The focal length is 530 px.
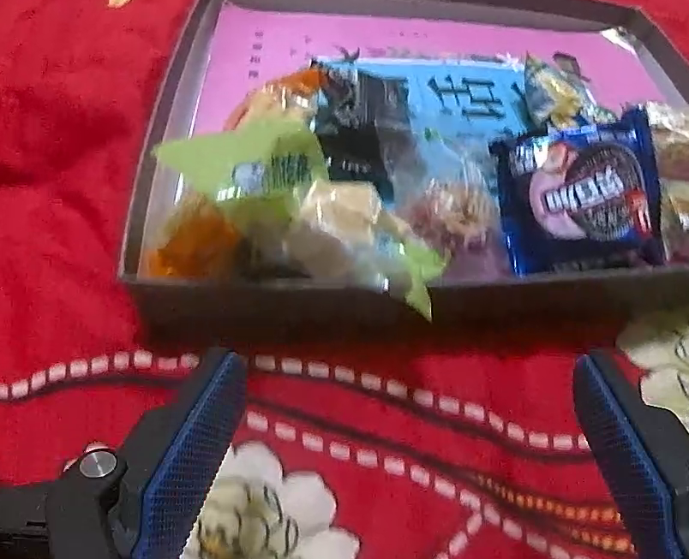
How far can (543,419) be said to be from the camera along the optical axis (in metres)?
0.17

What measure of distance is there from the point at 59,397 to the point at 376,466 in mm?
109

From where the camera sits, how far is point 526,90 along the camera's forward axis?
25.0 centimetres

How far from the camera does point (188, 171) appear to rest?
14.1cm

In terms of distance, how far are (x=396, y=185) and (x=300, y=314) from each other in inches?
2.40

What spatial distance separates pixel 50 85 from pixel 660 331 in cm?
32.6

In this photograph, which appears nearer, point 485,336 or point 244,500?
point 244,500

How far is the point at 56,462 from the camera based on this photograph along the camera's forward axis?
0.15 m

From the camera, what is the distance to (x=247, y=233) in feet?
0.53

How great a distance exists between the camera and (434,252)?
0.18 meters

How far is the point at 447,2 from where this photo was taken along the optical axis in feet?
1.00

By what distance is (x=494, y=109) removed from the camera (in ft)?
0.86

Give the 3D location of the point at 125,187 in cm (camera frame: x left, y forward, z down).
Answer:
(9.8, 21.7, -3.8)

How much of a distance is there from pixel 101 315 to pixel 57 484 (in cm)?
11.5

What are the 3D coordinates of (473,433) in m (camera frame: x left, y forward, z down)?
(-0.042, 0.170, 0.053)

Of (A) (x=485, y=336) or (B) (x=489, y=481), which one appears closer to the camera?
(B) (x=489, y=481)

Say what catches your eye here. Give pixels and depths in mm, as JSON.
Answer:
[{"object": "red flowered plush blanket", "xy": [23, 108], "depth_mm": 234}, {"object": "green sachet", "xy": [253, 163], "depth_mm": 154}, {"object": "shallow dark grey cardboard tray", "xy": [167, 108], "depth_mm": 219}, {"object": "blue cookie packet", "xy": [584, 193], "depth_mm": 182}]
